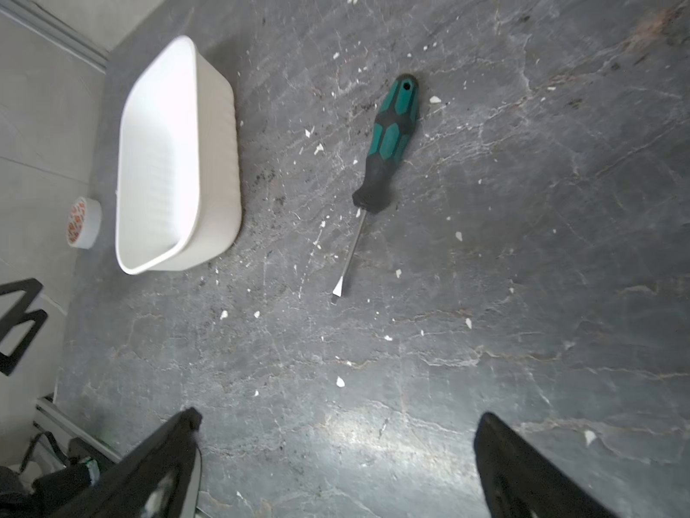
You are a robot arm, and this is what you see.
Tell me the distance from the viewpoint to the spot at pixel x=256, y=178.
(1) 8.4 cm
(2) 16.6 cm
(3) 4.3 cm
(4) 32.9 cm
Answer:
4
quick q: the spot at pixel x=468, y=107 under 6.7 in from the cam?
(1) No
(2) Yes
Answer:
1
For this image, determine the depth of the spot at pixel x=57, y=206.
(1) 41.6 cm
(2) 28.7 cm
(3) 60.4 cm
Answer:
3
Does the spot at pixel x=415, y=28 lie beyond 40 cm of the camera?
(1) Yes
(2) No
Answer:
2
